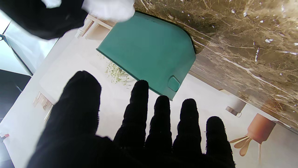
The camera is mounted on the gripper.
So how far away from us is the container at (149, 53) in this picture, in inches? 10.6
Along the viewing direction, how far away is the surface at (245, 42), in inches? 7.9
From where the camera stands, is the surface at (232, 59) or the surface at (254, 90) closer? surface at (232, 59)
Roughly how far is the surface at (68, 20) from the surface at (245, 42) in the actual scene, in inches? 10.2
Range to the surface at (4, 107), in inches? 80.5
